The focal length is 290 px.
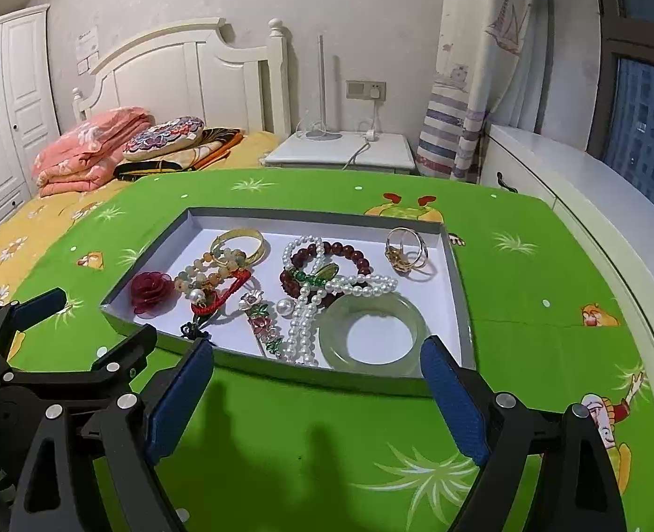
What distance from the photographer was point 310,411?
0.555ft

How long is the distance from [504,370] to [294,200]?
319mm

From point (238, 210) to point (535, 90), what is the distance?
2.847 ft

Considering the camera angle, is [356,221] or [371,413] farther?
[356,221]

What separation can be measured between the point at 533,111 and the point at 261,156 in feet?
3.182

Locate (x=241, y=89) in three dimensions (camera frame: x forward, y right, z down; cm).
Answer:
(112.8, -39.6, -82.5)

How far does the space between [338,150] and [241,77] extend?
2.055ft

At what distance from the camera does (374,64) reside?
1015 millimetres

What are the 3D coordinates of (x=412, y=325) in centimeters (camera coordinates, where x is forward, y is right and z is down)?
(20.5, 6.4, 4.4)

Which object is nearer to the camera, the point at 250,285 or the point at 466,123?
the point at 250,285

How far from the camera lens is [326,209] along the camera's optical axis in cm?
36.0

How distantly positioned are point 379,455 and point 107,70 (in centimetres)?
205.3

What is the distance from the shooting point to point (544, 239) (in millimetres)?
311

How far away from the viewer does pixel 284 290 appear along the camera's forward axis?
0.246 m

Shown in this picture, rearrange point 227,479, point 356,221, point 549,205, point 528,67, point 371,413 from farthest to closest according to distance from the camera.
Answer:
point 528,67
point 549,205
point 356,221
point 371,413
point 227,479

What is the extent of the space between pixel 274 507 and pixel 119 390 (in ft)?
0.346

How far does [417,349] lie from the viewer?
181mm

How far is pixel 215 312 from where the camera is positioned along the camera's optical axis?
0.727 ft

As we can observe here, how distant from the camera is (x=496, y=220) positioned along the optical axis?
0.342 metres

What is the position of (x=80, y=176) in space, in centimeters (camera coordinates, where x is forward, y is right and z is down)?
(93.8, -115.2, -42.1)

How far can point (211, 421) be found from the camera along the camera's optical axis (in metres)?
0.160

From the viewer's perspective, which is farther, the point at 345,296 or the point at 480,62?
the point at 480,62

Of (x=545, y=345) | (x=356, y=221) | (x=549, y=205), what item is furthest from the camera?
(x=549, y=205)
